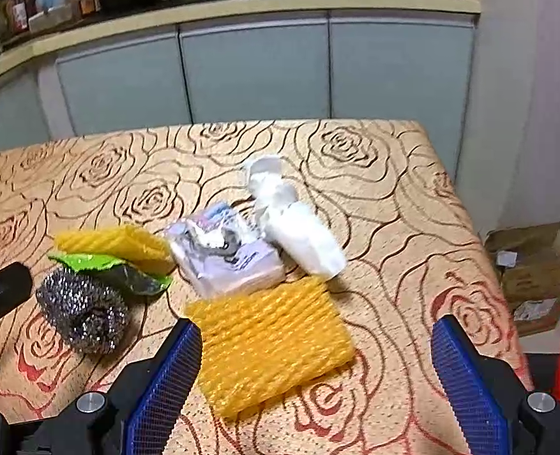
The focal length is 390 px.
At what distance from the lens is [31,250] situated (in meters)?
0.292

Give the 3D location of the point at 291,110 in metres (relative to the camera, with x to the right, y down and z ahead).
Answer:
(0.026, -0.299, 0.980)

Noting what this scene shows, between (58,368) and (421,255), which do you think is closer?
(58,368)

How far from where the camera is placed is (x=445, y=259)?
0.803ft

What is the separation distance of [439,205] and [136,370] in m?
0.263

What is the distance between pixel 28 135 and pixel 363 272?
1.020 meters

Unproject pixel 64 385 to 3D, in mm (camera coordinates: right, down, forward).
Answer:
(-127, 90, 191)

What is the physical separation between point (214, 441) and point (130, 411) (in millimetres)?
108

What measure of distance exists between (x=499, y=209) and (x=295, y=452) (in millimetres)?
900

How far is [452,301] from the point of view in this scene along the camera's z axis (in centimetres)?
21.7

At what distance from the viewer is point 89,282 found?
20.0cm

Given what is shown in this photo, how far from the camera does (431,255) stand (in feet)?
0.816

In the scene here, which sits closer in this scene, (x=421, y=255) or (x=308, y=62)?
(x=421, y=255)

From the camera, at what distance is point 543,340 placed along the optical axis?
34.73 inches

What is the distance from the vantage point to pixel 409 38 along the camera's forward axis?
2.800ft

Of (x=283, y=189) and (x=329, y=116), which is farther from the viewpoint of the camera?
(x=329, y=116)

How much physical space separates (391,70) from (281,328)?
88.5 cm

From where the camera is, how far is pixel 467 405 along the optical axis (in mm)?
84

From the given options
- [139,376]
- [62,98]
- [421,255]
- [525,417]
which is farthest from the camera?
[62,98]

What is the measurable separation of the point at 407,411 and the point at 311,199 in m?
0.186

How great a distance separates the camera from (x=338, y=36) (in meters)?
0.858

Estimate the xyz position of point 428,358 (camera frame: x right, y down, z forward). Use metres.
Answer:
(0.077, 0.069, 0.189)

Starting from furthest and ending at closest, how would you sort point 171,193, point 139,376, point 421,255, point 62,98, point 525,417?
1. point 62,98
2. point 171,193
3. point 421,255
4. point 139,376
5. point 525,417
